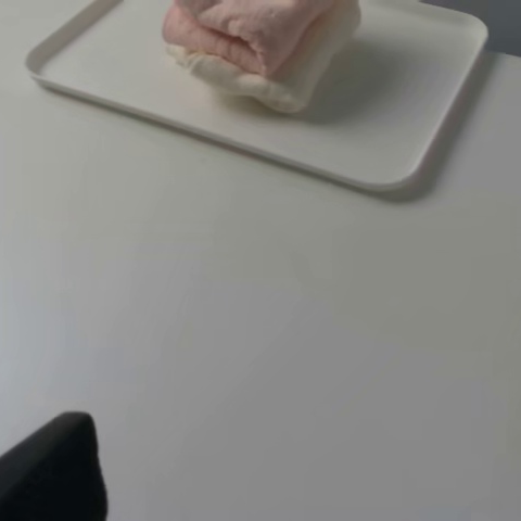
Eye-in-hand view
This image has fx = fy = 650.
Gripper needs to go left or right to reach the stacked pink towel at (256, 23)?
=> left
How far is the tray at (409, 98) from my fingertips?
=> around 17.7 inches
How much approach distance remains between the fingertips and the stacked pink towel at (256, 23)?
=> around 14.9 inches
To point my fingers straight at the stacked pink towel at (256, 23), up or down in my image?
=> up
